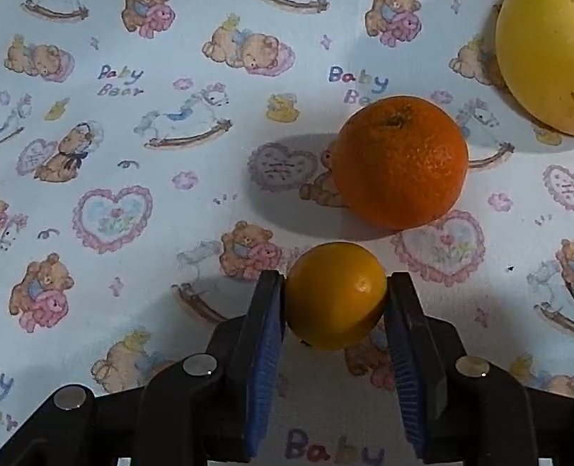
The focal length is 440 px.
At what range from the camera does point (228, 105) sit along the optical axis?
0.20 metres

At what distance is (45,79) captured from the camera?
22.5 centimetres

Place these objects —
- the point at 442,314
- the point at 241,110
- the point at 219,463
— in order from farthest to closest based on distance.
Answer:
the point at 241,110
the point at 442,314
the point at 219,463

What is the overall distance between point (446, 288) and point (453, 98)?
102 millimetres

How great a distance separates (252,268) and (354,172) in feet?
0.17

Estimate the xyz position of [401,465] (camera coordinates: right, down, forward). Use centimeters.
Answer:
(3.3, 7.4, 11.8)

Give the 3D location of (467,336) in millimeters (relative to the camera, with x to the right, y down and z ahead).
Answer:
(61, 38, 138)

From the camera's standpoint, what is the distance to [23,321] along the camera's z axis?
14.7 centimetres

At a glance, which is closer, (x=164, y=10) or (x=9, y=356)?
(x=9, y=356)

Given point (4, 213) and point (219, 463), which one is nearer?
point (219, 463)

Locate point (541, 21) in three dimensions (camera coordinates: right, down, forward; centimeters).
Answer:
(10.2, -8.3, 13.7)

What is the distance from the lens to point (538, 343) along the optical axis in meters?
0.13

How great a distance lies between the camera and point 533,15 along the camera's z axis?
0.14 m

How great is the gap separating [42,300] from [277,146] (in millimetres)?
119

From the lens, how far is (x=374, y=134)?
14.1cm

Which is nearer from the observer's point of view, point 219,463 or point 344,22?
point 219,463

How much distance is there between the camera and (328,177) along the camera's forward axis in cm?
17.6

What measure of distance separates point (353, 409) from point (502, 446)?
7.8 centimetres

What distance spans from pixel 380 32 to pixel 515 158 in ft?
0.31

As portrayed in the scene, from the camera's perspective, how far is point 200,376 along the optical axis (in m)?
0.08

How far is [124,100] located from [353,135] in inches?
5.12

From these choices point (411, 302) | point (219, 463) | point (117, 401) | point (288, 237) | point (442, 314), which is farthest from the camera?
point (288, 237)

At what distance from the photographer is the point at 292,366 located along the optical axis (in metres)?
0.14
